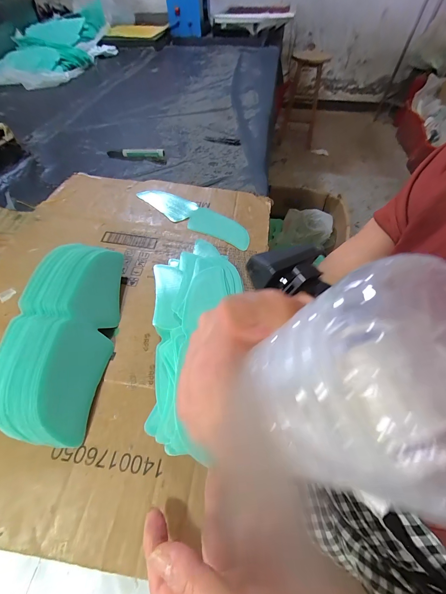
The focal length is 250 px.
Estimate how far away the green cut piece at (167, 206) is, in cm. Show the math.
Endpoints: (136, 194), (191, 215)
Physical size ~ 11.0 cm
Size in the image = sqrt((191 - 136)**2 + (215 - 194)**2) = 59 px
Distance = focal length * physical size / size in the image = 250 * 11.0 / 59 = 46.6 cm
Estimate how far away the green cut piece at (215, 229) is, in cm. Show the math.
Endpoints: (190, 215), (250, 240)
Physical size ~ 11.2 cm
Size in the image = sqrt((250 - 190)**2 + (240 - 215)**2) = 65 px
Distance = focal length * physical size / size in the image = 250 * 11.2 / 65 = 43.1 cm
